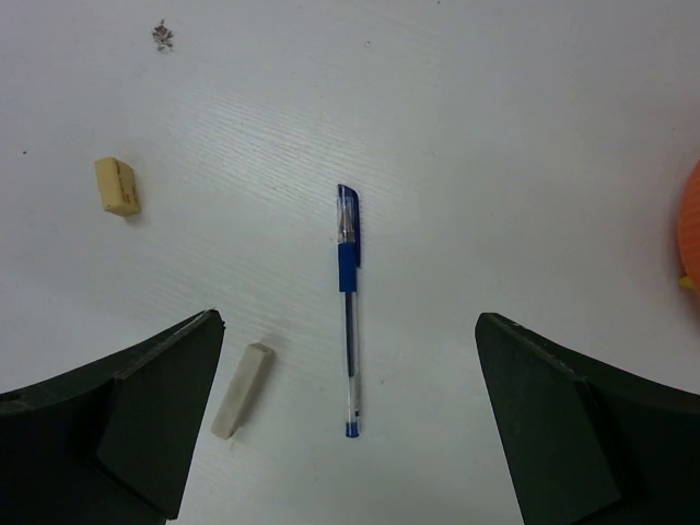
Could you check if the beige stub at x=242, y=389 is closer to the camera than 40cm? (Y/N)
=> Y.
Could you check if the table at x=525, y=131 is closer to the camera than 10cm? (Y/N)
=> N.
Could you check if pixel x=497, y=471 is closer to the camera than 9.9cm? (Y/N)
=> N.
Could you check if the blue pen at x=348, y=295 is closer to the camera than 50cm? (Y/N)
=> Y.
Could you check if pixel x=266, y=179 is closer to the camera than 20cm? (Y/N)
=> N.
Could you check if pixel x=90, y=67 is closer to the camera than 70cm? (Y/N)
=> Y.
